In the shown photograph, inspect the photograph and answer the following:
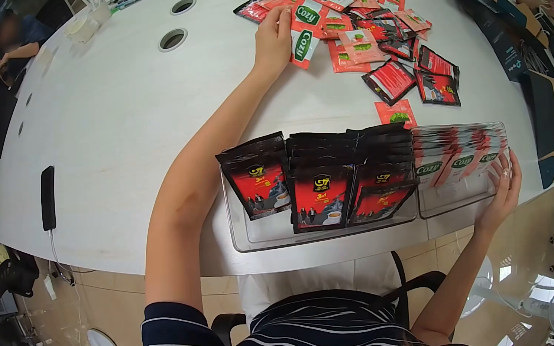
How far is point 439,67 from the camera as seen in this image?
0.316 meters

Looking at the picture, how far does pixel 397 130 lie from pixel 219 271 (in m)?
0.282

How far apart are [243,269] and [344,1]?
0.509m

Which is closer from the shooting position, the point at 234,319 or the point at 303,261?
the point at 303,261

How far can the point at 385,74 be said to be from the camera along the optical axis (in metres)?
0.316

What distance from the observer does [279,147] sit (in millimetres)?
214

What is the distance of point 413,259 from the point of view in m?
0.917

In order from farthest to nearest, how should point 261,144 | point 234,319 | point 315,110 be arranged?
point 234,319 → point 315,110 → point 261,144

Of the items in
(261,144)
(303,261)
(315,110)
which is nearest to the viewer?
(261,144)

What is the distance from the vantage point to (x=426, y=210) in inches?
10.93

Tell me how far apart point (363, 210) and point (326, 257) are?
0.304 ft

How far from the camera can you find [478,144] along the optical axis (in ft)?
0.727

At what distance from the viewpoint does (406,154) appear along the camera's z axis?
213mm

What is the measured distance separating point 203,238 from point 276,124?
0.611ft

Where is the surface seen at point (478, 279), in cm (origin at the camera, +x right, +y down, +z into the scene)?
(116.3, 64.4, 83.3)

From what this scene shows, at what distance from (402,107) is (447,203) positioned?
0.168 meters

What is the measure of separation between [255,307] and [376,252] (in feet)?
1.014

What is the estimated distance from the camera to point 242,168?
0.229m

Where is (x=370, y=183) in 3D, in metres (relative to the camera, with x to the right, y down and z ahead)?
(0.096, 0.011, 0.223)

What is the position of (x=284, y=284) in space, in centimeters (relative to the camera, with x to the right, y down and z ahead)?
(1.1, 23.9, 44.8)

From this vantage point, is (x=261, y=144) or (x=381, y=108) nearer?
(x=261, y=144)

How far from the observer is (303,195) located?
0.244m
